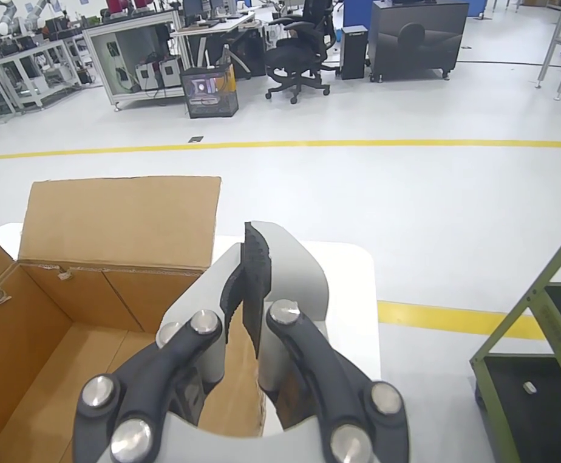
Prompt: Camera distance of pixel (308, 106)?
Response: 2.89 metres

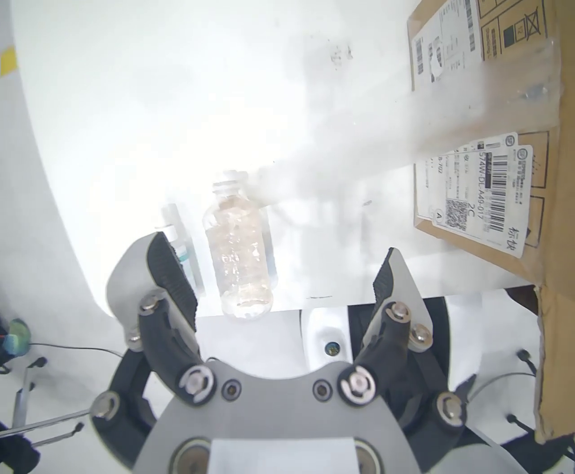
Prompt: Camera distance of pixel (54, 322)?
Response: 1.12 metres

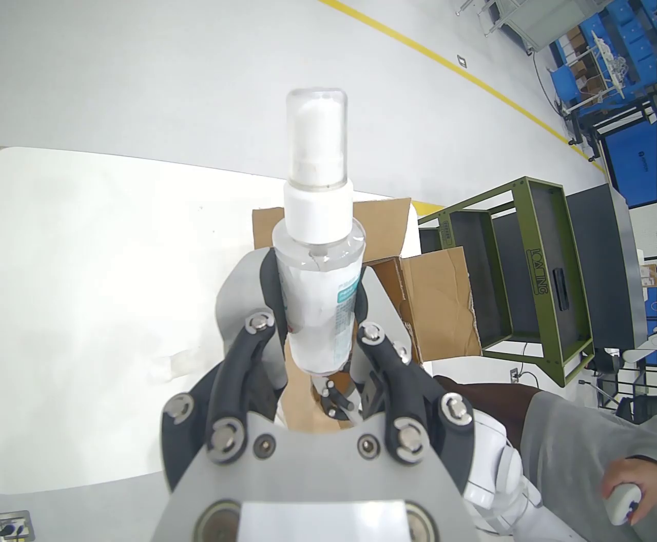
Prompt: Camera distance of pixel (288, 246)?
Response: 0.10 metres

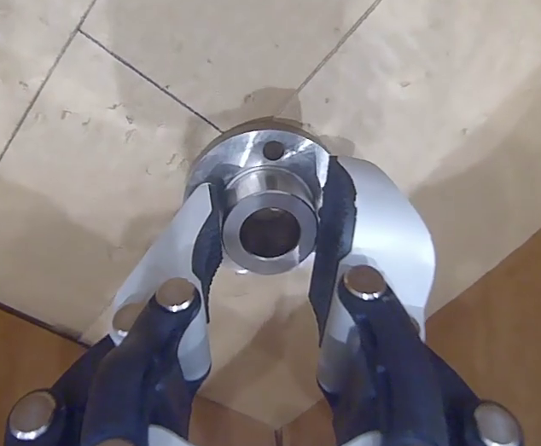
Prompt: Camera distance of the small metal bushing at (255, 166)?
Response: 0.12 metres

